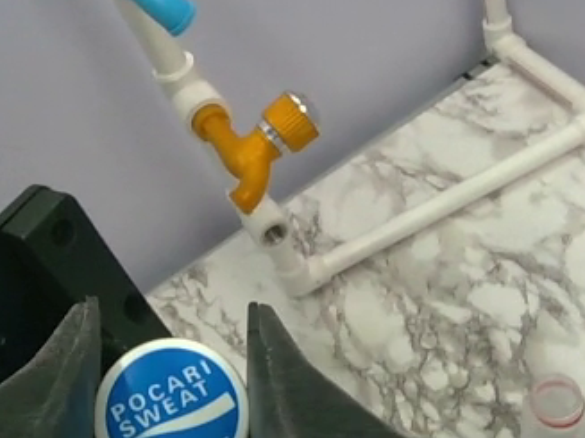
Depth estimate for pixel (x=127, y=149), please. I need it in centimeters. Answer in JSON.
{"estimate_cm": 74.4}
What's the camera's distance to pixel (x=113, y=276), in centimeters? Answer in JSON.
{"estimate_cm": 21.0}
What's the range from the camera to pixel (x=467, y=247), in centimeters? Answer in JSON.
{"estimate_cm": 74.4}
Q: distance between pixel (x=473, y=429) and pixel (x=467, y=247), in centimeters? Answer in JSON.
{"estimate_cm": 19.6}
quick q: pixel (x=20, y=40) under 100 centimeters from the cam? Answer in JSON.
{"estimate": true}
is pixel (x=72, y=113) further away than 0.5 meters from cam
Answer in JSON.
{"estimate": true}
